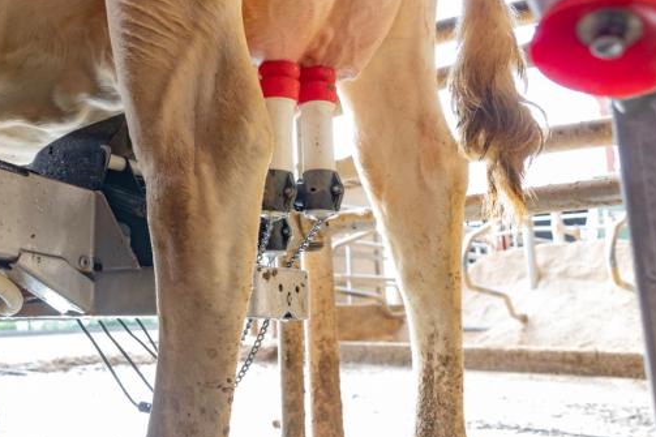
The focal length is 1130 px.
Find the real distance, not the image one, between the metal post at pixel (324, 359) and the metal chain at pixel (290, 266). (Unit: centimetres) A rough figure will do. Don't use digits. Fifty-one centimetres
